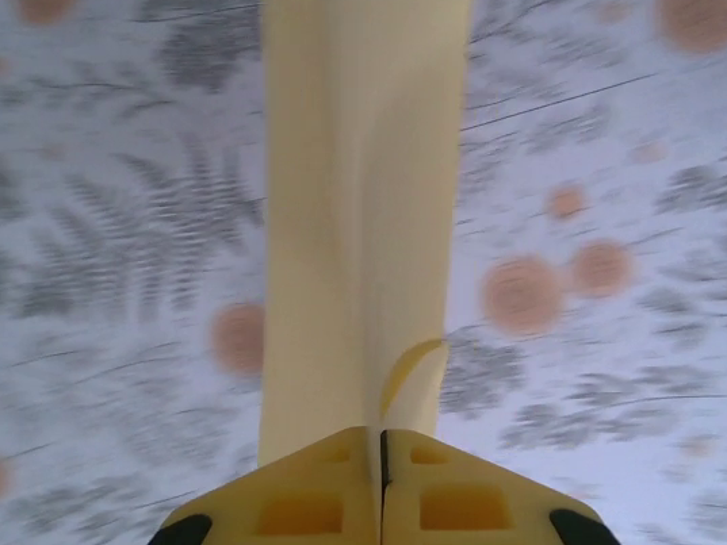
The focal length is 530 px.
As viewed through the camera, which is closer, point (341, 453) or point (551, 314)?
point (341, 453)

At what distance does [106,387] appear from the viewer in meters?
0.298

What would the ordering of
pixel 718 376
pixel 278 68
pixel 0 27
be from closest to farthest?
pixel 718 376, pixel 278 68, pixel 0 27

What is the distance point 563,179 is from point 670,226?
2.27 inches

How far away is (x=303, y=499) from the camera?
2.80 inches

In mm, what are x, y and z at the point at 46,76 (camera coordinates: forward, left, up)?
(309, 187, 116)

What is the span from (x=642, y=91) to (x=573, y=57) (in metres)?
0.039

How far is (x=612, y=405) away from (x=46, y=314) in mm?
313

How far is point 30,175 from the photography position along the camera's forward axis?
30.8 cm

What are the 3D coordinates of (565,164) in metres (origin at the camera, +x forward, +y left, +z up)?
(0.269, -0.104, 0.056)

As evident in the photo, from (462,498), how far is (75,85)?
0.329 metres

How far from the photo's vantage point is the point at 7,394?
0.306 metres

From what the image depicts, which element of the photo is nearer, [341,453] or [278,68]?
[341,453]

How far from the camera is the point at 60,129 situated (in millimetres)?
307

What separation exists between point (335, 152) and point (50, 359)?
0.201 m

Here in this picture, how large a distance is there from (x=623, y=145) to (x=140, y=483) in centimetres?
31.5

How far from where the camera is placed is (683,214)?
0.854 feet

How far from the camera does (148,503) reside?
292 millimetres

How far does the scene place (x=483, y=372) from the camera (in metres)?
0.271

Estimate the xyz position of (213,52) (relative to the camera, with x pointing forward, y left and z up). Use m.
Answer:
(0.296, 0.085, 0.125)

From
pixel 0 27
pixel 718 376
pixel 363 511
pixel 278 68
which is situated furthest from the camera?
pixel 0 27

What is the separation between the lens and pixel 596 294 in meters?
0.265

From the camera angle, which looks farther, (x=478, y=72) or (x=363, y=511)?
(x=478, y=72)
